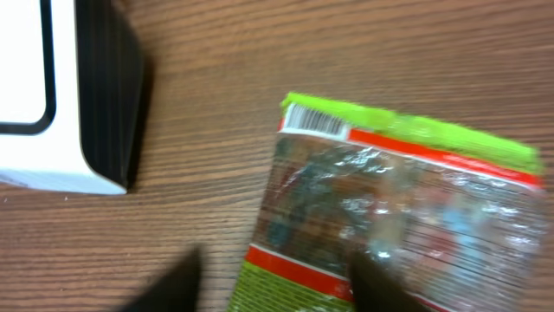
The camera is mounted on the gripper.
the packet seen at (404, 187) separation from fingertips (inches) = 4.4
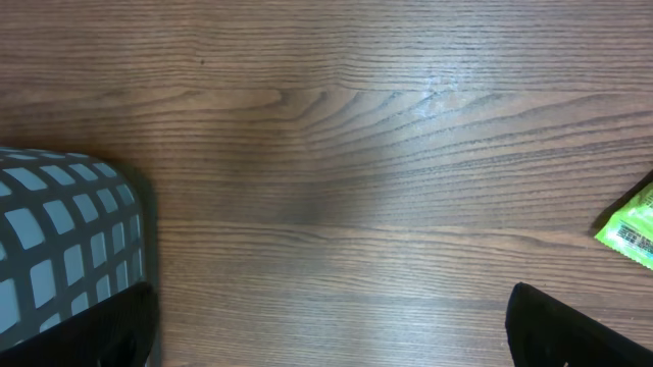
the black-and-white barcode seen at (634, 238) separation from fingertips (inches) = 12.1
